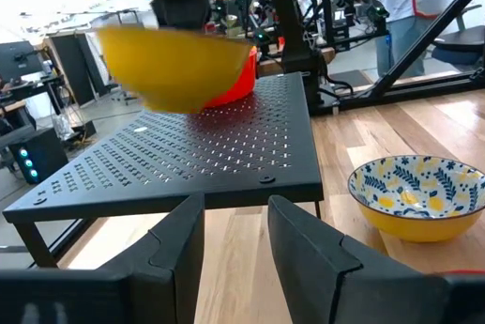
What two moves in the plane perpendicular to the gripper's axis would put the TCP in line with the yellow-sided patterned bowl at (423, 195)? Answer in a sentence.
It's 224 millimetres right and 100 millimetres down in the gripper's frame.

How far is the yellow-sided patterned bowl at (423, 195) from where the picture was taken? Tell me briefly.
Roughly 338 millimetres.

